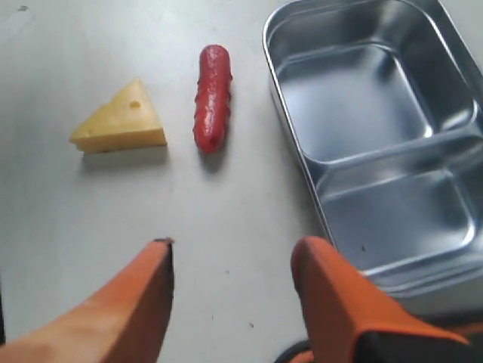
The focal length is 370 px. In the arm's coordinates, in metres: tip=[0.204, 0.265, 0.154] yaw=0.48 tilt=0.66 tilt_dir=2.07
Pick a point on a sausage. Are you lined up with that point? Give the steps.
Sausage: pixel (212, 97)
Going straight down, the gripper lands at: (237, 276)
Offset right in the image ≈ -0.023 m
Offset up in the image ≈ 0.137 m
Image right, in the arm's axes = (cos(yaw), sin(yaw)) = (cos(0.48), sin(0.48)) = (0.887, 0.462)
Image up, in the arm's axes = (-sin(yaw), cos(yaw)) = (-0.462, 0.887)
Move = offset right × image right + offset up × image up = -0.023 × (0.887, 0.462) + 0.137 × (-0.462, 0.887) = (-0.084, 0.111) m
New position = tip + move = (0.204, 0.265) + (-0.084, 0.111) = (0.120, 0.376) m
Distance to move = √((-0.084)² + 0.111²) = 0.139 m
Lined up (within 0.02 m)? 0.139 ≥ 0.02, so no
